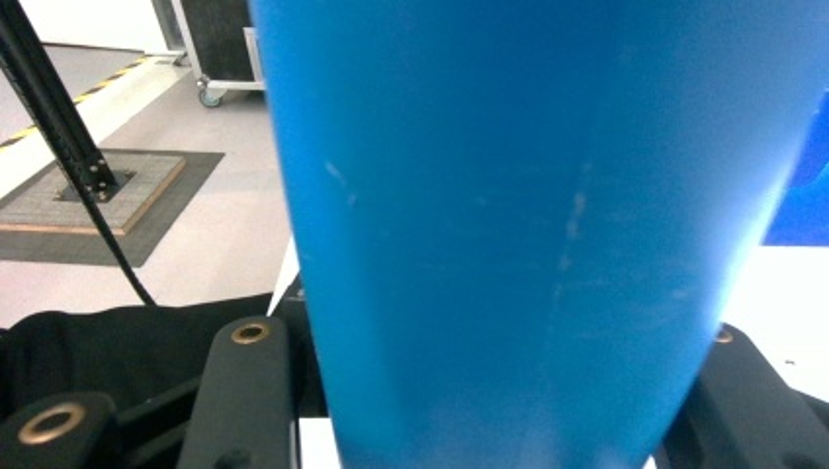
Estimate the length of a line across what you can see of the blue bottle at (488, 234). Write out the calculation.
Physical size ≈ 5.2 cm
Edge pixels: (294, 234), (761, 234)
Size in pixels = 761 − 294 = 467 px
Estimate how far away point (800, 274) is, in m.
0.24
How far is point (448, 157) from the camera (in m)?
0.04
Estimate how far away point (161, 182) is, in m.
1.41
